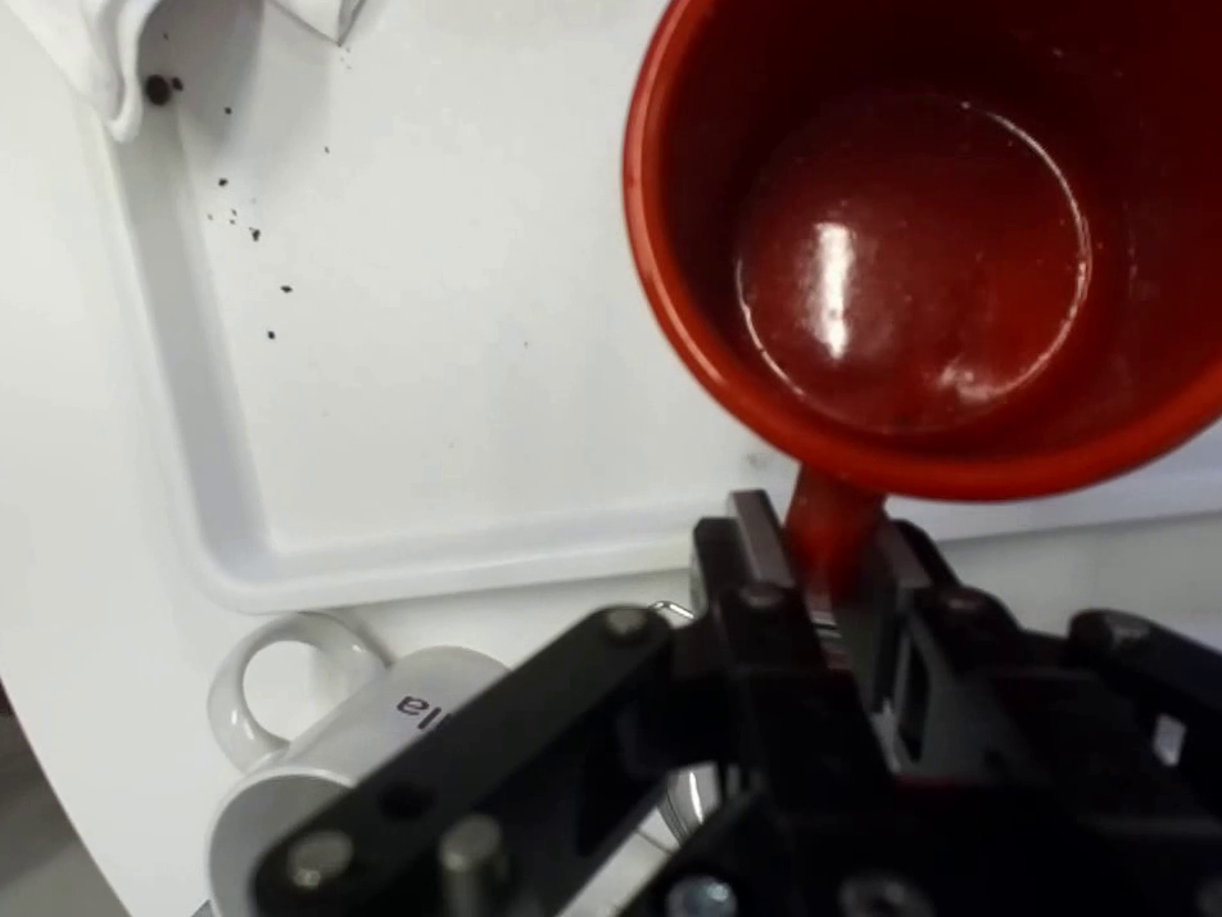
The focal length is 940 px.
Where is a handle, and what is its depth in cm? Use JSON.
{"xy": [831, 523], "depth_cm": 15.2}
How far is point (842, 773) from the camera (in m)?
0.089
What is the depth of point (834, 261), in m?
0.173
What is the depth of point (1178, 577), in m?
0.288
